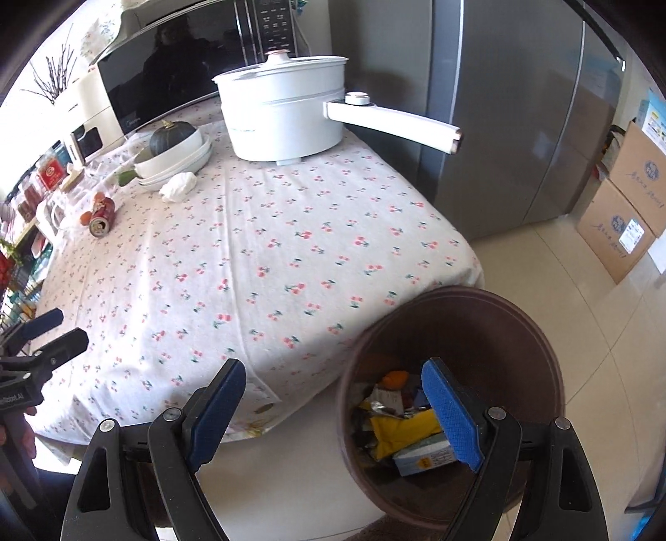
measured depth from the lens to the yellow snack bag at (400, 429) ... 35.2 centimeters
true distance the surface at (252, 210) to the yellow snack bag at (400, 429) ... 38.9 centimeters
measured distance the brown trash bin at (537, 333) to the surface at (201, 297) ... 37.6 centimeters
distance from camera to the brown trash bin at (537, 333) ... 22.6 centimeters
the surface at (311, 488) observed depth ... 38.4 centimeters
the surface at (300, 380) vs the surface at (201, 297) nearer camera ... The surface at (201, 297)
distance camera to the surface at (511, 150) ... 38.1 centimeters
